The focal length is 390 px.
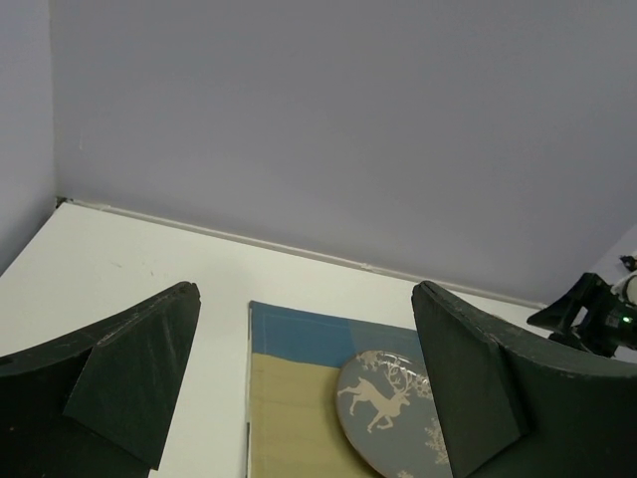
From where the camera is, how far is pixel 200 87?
62.2cm

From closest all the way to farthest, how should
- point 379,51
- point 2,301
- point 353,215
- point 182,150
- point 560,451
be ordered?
point 560,451 → point 2,301 → point 379,51 → point 182,150 → point 353,215

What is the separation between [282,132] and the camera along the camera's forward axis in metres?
0.679

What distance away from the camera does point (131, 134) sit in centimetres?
65.8

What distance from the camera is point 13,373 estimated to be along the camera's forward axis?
0.208 feet

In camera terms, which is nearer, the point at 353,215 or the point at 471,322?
the point at 471,322

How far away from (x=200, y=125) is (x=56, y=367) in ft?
2.130

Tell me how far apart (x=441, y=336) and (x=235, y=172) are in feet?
2.124

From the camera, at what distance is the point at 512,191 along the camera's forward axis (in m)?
0.796

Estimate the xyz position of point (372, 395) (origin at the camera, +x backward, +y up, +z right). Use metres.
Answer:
(-0.574, -0.223, 0.076)

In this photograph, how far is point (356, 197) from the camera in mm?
771

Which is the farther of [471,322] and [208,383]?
[208,383]

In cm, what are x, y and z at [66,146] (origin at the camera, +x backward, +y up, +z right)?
(-65.9, 16.7, -43.6)

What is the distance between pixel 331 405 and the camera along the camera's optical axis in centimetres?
54.2

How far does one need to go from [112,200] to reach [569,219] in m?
0.950

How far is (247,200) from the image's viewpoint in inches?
29.68

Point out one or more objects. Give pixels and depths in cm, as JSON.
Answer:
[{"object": "plate", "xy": [383, 403], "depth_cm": 57.0}]

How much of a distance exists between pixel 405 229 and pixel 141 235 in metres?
0.517
